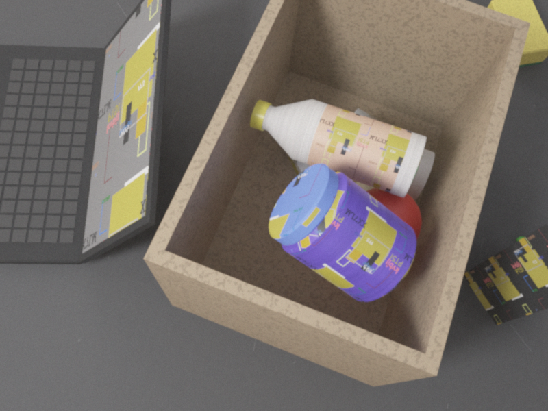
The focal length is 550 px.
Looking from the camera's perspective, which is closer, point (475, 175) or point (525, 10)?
point (475, 175)

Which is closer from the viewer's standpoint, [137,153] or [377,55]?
[137,153]

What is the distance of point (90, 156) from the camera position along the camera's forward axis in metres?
0.720

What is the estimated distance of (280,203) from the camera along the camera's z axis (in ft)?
1.697

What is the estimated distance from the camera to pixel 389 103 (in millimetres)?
773

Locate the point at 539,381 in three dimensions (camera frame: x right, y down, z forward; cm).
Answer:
(32.1, 21.3, 66.8)

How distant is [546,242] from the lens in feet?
1.734

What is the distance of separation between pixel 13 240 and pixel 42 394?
0.186 metres

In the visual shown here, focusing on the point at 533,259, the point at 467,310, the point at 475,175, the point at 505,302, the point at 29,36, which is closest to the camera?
the point at 475,175

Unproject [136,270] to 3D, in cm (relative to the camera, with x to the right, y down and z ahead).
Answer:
(-17.0, 8.1, 68.4)

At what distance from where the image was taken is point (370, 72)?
0.729 m

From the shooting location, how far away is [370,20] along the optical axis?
0.642 metres

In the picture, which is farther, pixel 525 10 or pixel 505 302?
pixel 525 10

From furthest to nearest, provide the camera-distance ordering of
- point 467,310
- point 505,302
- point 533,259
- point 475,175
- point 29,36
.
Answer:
point 29,36 > point 467,310 > point 505,302 > point 533,259 > point 475,175

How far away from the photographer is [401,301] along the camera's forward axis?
0.616 meters

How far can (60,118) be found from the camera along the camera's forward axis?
0.736 meters

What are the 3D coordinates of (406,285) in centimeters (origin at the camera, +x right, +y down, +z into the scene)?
(14.9, 9.0, 62.1)

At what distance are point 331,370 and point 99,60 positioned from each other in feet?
1.701

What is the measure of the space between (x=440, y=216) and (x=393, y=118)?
234mm

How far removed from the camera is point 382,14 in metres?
0.628

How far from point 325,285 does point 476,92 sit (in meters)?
0.292

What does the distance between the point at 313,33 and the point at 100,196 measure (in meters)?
0.333

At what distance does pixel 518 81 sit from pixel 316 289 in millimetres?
442
